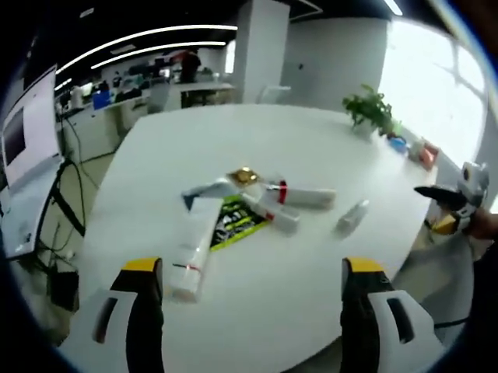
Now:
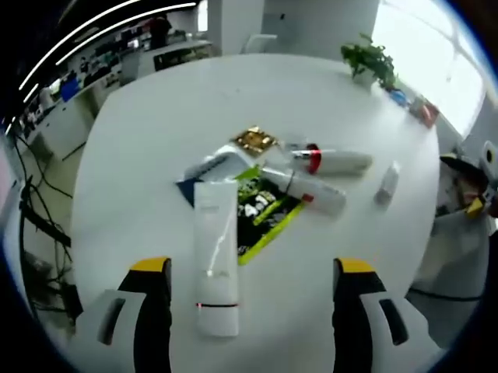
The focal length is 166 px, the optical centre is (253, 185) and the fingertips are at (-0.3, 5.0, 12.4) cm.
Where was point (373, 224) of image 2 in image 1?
[327, 244]
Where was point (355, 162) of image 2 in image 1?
[318, 196]
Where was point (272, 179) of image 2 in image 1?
[246, 201]
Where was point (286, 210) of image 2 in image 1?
[253, 224]
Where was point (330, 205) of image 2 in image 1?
[284, 224]
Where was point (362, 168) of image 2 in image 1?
[326, 201]
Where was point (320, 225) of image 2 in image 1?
[275, 238]
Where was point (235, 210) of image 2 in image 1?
[216, 219]
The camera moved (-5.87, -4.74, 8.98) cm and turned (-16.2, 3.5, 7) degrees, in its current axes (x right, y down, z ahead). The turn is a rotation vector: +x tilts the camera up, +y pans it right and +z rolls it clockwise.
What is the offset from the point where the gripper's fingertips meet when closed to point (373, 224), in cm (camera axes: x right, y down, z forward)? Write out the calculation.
Same point in image 1: (327, 244)
Lens distortion: too large to triangulate
Depth ~ 20.7 cm
Right of the camera ~ 19.0 cm
Down from the camera ~ 6.1 cm
From the fingertips = (right, down, depth) - fingertips = (19.0, 6.1, 20.7) - (-0.3, 5.0, 12.4) = (19.3, 1.1, 8.3) cm
Between the fingers? no
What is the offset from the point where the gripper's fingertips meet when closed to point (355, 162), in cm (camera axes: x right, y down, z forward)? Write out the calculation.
Same point in image 1: (318, 196)
Lens distortion: too large to triangulate
Depth ~ 23.9 cm
Right of the camera ~ 17.2 cm
Down from the camera ~ -3.9 cm
From the fingertips = (right, down, depth) - fingertips = (17.2, -3.9, 23.9) - (-0.3, 5.0, 12.4) = (17.5, -8.9, 11.5) cm
Between the fingers? no
